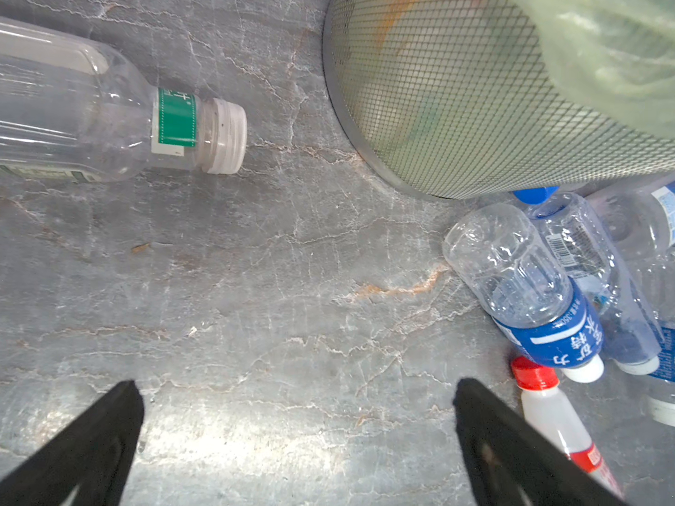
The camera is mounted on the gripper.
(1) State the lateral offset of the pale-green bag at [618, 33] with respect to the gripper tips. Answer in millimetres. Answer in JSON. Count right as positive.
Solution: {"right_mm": 95}
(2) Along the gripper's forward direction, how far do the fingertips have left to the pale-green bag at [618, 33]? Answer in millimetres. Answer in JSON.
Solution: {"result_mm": 41}
